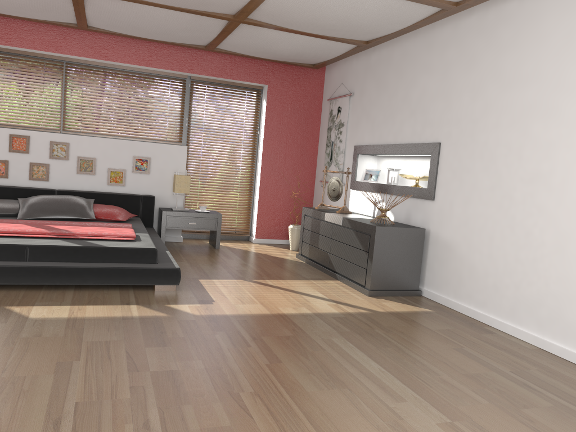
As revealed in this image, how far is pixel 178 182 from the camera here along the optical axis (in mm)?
5900

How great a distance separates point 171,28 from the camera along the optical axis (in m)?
5.01

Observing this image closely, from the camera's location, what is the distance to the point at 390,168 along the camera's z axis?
17.2ft

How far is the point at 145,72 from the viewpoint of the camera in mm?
6157

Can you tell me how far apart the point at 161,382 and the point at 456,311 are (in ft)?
8.58

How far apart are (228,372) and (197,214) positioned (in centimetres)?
360

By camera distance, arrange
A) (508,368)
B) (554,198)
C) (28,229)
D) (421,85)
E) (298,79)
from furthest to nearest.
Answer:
1. (298,79)
2. (421,85)
3. (28,229)
4. (554,198)
5. (508,368)

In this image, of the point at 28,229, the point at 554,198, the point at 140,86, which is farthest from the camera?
the point at 140,86

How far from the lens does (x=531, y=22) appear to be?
138 inches

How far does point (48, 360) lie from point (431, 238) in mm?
3202

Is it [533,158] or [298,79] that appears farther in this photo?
[298,79]

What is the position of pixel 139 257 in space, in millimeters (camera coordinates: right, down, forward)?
(-1158, 327, 3896)

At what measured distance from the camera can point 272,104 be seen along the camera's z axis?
6.60 metres

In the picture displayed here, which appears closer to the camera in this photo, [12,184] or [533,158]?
[533,158]

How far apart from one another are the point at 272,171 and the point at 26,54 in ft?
10.5

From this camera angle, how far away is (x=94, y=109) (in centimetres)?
602

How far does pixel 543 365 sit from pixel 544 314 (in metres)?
0.44

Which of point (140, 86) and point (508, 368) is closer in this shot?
point (508, 368)

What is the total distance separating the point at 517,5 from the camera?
3.62 m

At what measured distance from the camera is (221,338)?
2911mm

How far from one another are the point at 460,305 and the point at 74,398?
9.79ft

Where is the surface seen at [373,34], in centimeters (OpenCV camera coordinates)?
(81, -172, 473)

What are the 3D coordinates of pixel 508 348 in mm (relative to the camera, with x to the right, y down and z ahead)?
(1418, 851, 3203)
